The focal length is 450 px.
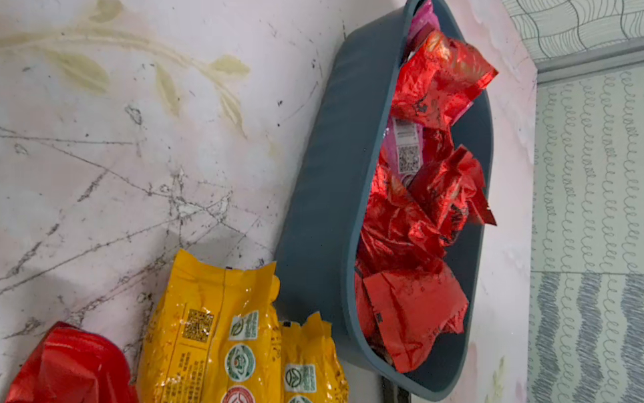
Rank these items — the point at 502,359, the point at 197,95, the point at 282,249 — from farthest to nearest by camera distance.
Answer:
the point at 502,359
the point at 282,249
the point at 197,95

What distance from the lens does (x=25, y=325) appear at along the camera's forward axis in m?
0.164

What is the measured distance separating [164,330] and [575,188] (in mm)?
781

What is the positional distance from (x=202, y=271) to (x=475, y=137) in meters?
0.276

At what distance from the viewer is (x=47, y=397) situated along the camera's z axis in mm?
155

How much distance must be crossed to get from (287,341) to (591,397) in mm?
661

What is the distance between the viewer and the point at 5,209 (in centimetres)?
16.0

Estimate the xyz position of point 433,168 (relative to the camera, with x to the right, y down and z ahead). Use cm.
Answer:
(6.7, -1.9, 28.8)

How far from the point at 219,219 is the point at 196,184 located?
23 mm

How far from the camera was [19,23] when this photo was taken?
168 mm

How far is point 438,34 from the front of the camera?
274 mm

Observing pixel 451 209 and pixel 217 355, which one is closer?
pixel 217 355

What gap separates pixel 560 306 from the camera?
0.756 metres

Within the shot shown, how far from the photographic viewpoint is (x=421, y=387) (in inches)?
10.89

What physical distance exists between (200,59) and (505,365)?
1.783 feet

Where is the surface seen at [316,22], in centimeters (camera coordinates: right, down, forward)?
(-0.6, -11.8, 32.3)

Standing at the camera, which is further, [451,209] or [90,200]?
[451,209]

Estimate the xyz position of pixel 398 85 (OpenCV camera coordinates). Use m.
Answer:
(0.045, -0.066, 0.284)

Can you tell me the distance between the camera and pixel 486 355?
0.556 meters

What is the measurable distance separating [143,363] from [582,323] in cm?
72.9

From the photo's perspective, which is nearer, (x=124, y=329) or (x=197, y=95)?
(x=124, y=329)

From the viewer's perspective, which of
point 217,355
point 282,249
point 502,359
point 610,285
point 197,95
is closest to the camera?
point 217,355

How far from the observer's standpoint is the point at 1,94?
161 millimetres
